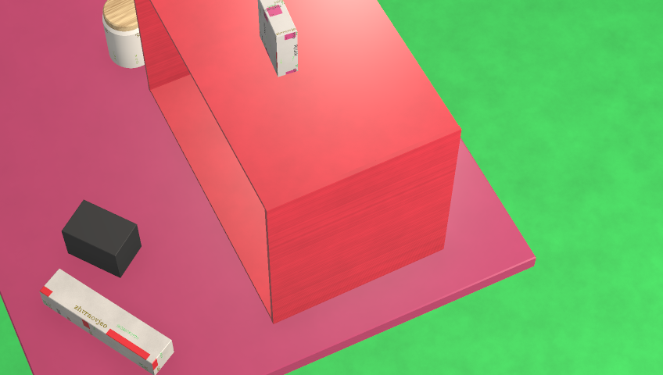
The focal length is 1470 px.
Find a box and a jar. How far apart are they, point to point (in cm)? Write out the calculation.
Box: at (102, 238), depth ≈ 211.9 cm
Jar: at (123, 33), depth ≈ 228.0 cm
Offset in the image plane ≈ 31.3 cm
Depth offset = 228.0 - 211.9 = 16.1 cm
Distance = sqrt(offset in the image plane^2 + depth offset^2) = sqrt(31.3^2 + 16.1^2) = 35.2 cm
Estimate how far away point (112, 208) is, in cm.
222.4
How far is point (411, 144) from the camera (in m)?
1.91
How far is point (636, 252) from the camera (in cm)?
290.3
